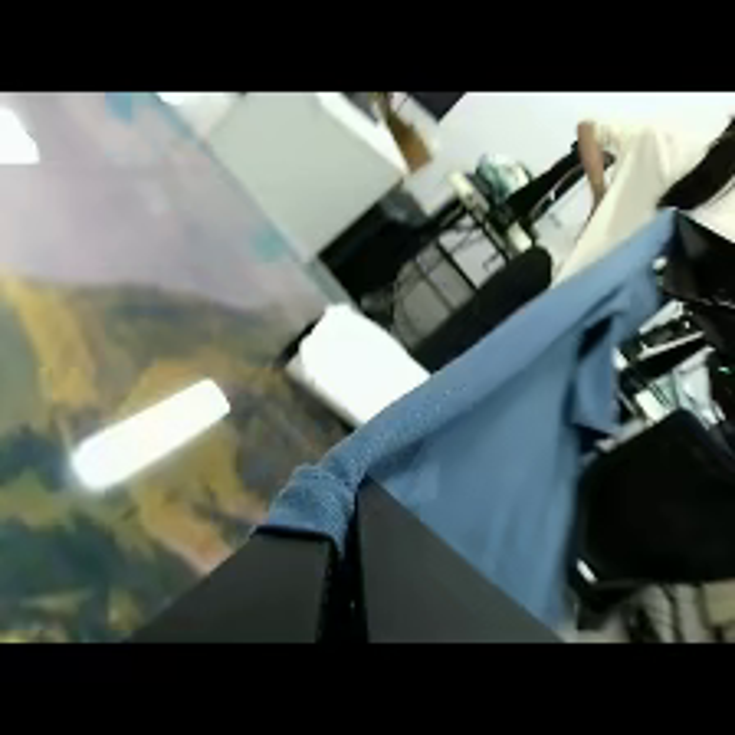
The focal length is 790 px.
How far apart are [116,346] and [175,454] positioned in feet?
0.432

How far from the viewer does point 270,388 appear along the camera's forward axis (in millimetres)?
973

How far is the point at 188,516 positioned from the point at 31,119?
1.804ft

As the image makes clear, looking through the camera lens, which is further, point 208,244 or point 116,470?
point 208,244

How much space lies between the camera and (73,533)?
61.4 centimetres

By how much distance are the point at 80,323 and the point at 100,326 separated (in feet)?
0.076

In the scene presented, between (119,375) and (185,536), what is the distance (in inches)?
7.01

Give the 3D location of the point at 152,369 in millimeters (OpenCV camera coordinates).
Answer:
(-197, -12, 819)

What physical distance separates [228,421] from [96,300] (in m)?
0.189

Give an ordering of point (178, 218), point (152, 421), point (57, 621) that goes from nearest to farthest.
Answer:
point (57, 621) → point (152, 421) → point (178, 218)

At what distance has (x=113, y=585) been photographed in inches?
24.08

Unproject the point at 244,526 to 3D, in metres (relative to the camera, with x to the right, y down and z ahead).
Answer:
(-0.096, 0.144, 0.775)

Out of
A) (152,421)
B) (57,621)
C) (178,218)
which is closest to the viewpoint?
(57,621)

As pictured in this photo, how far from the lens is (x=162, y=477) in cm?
72.9

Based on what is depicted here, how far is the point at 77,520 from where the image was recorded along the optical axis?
0.623 meters

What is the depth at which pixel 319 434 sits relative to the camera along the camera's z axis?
99.3 centimetres

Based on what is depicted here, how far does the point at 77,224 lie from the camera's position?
34.97 inches

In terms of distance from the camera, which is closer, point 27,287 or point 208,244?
point 27,287

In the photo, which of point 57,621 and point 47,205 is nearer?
point 57,621

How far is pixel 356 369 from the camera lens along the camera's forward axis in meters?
1.117

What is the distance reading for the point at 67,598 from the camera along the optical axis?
0.574 metres

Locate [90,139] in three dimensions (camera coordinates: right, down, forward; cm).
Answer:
(-33.0, -31.5, 102.9)

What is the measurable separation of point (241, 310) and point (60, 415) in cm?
40.2
